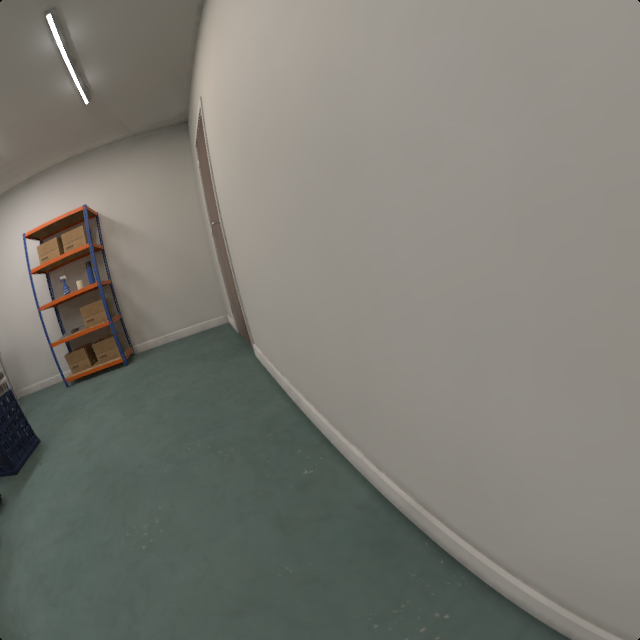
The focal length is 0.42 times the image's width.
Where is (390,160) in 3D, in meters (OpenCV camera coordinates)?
(0.097, -0.220, 0.323)

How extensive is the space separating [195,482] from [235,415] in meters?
0.45

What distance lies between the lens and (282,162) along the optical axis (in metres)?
0.62

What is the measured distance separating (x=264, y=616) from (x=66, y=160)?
4313 millimetres

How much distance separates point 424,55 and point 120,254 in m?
3.42

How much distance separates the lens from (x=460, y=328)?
0.32m

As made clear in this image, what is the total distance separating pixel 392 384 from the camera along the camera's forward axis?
500 millimetres

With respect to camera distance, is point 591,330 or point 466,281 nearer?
point 591,330

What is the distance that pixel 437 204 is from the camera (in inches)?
11.28

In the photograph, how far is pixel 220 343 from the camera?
246.8 cm

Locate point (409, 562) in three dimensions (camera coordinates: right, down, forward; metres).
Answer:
(0.212, 0.575, 0.437)

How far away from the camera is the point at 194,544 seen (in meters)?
0.55

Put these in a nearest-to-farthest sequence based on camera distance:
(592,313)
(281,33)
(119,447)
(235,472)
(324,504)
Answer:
(592,313) → (281,33) → (324,504) → (235,472) → (119,447)

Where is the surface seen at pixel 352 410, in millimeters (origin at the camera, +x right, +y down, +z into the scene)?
(89, 247, 712)

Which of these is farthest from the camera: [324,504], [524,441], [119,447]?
[119,447]

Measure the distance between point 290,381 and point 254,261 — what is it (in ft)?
1.91

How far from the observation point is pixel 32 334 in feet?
6.71

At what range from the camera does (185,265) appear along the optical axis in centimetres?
292.1

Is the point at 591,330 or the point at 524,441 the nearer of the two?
the point at 591,330

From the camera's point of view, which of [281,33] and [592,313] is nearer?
[592,313]

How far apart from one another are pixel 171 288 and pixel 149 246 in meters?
0.58

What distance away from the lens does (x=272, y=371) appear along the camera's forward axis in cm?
154.1

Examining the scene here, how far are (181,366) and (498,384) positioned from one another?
7.484 feet
